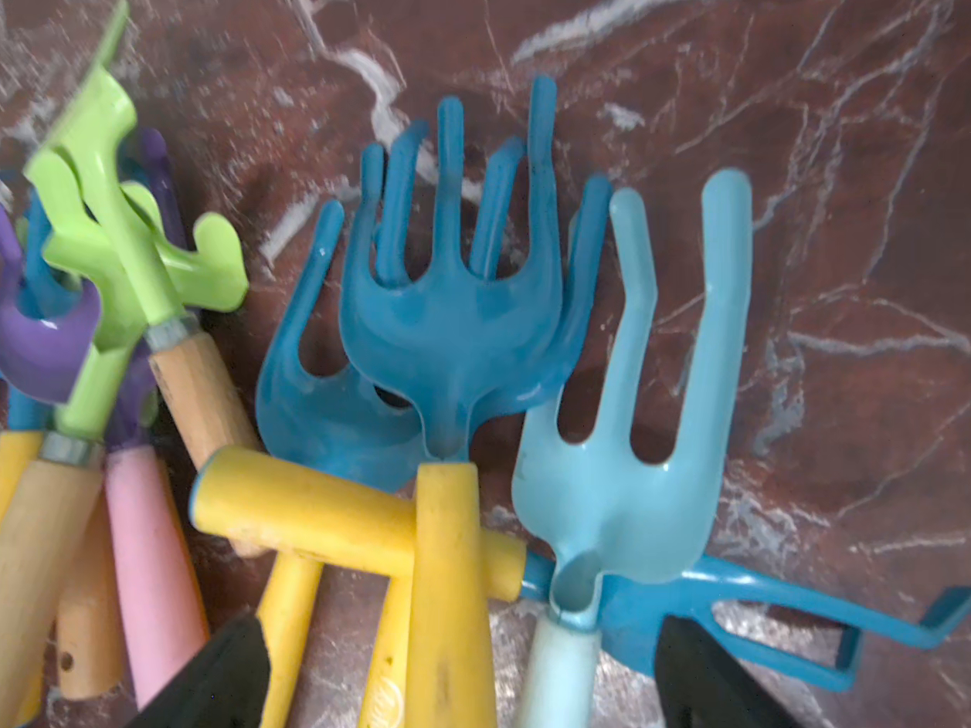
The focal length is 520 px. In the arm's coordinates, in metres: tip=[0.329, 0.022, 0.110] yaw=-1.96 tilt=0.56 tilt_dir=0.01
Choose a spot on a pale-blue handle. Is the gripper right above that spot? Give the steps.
Pale-blue handle: at (555, 692)
Going straight down, the gripper lands at: (507, 542)
Gap right in the image ≈ 0.014 m
Gap up in the image ≈ -0.032 m
Image right, in the arm's axes = (cos(yaw), sin(yaw)) = (cos(-1.96), sin(-1.96)) = (-0.379, -0.925)
Image up, in the arm's axes = (-sin(yaw), cos(yaw)) = (0.925, -0.379)
Move = gap right * image right + gap up * image up = 0.014 * (-0.379, -0.925) + (-0.032) * (0.925, -0.379) = (-0.035, -0.001) m
New position = tip + move = (0.329, 0.022) + (-0.035, -0.001) = (0.294, 0.021) m
Distance to move = sqrt((-0.035)^2 + (-0.001)^2) = 0.035 m
Lined up (within 0.02 m)? 0.035 >= 0.02, so no
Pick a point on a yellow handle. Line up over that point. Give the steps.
Yellow handle: at (443, 614)
Going straight down, the gripper lands at: (507, 542)
Gap right in the image ≈ -0.013 m
Gap up in the image ≈ -0.011 m
Image right, in the arm's axes = (cos(yaw), sin(yaw)) = (cos(-1.96), sin(-1.96)) = (-0.379, -0.925)
Image up, in the arm's axes = (-sin(yaw), cos(yaw)) = (0.925, -0.379)
Move = gap right * image right + gap up * image up = -0.013 * (-0.379, -0.925) + (-0.011) * (0.925, -0.379) = (-0.005, 0.016) m
New position = tip + move = (0.329, 0.022) + (-0.005, 0.016) = (0.324, 0.038) m
Distance to move = sqrt((-0.005)^2 + 0.016^2) = 0.017 m
Lined up before moving (within 0.02 m)? 0.017 < 0.02, so yes
